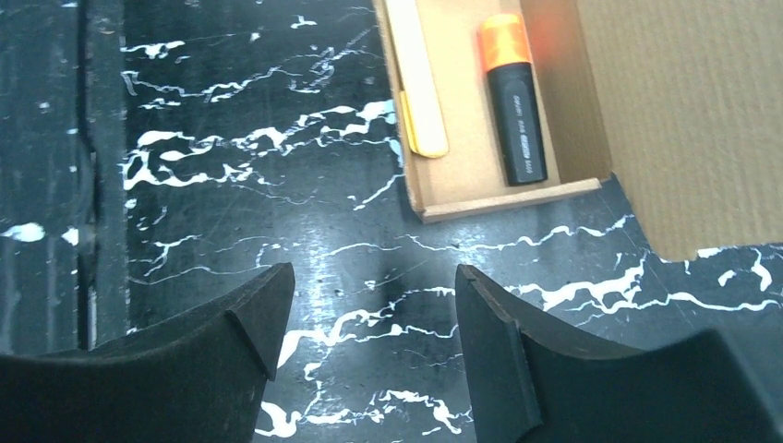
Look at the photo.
forward reach from the fingertips to the cardboard seen at x=659, y=82 ... 8 centimetres
the marker seen at x=504, y=45 depth value ... 24 centimetres
the marker seen at x=504, y=45 left or right of hand ... right
the cardboard seen at x=659, y=82 horizontal offset from tool tip ... 13 centimetres to the right
